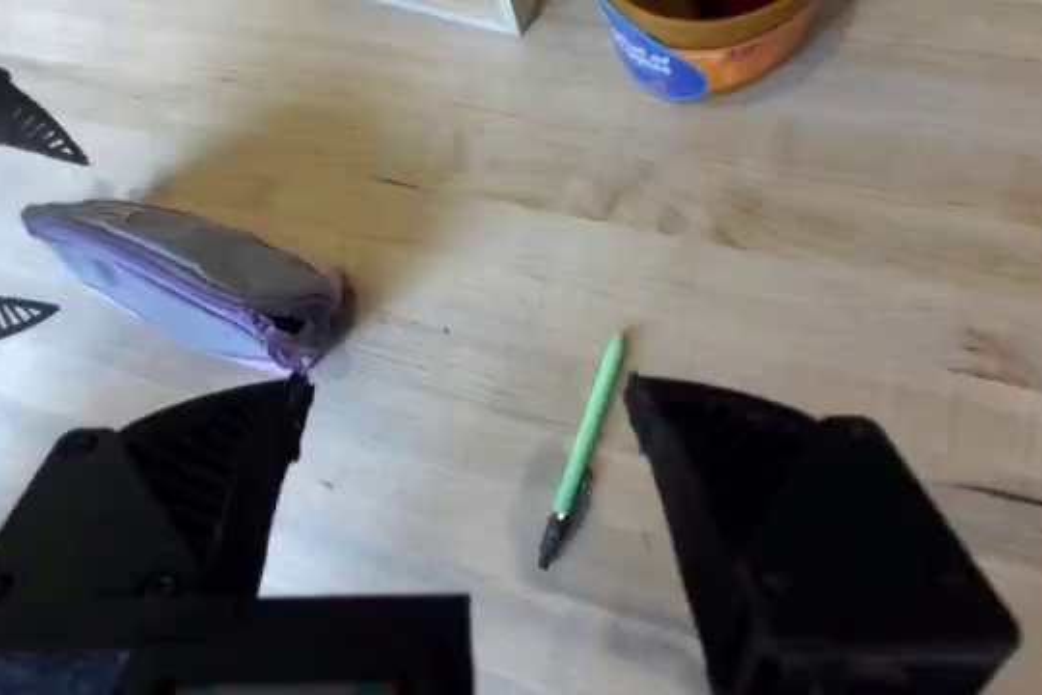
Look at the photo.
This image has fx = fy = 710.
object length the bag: 8 inches.
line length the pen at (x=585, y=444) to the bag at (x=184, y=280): 10 inches.
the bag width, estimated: 3 inches.
